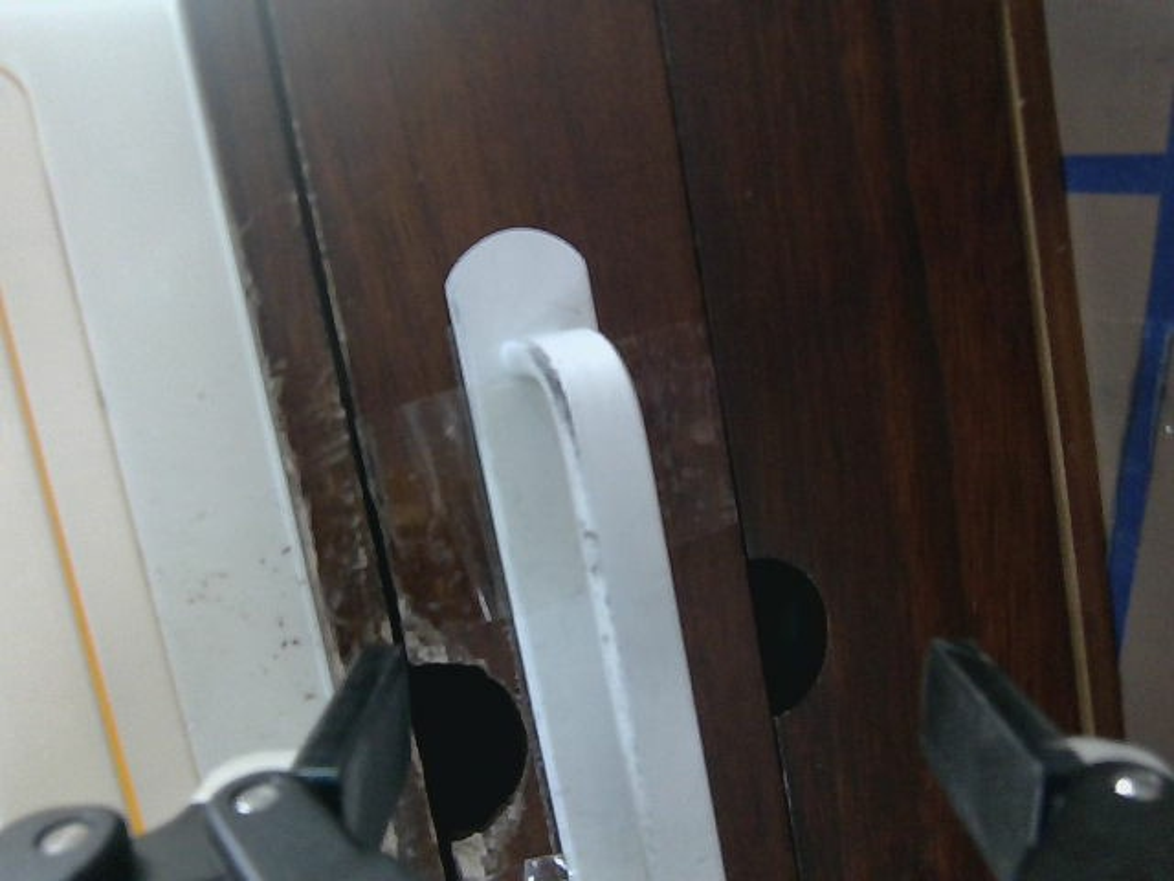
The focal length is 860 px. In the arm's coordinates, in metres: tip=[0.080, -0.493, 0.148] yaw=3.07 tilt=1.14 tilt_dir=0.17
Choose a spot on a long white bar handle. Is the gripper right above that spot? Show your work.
Long white bar handle: pixel (553, 399)
Where the gripper would land: (663, 645)
Error right in the image ≈ -0.016 m
Error up in the image ≈ 0.045 m
Image right, in the arm's axes = (cos(yaw), sin(yaw)) = (cos(3.07), sin(3.07)) = (-0.997, 0.072)
Image up, in the arm's axes = (-sin(yaw), cos(yaw)) = (-0.072, -0.997)
Move = error right · image right + error up · image up = -0.016 · (-0.997, 0.072) + 0.045 · (-0.072, -0.997) = (0.013, -0.046) m
New position = tip + move = (0.080, -0.493) + (0.013, -0.046) = (0.093, -0.539) m
Distance to move = √(0.013² + (-0.046)²) = 0.048 m
Lined up (within 0.02 m)? 0.048 ≥ 0.02, so no
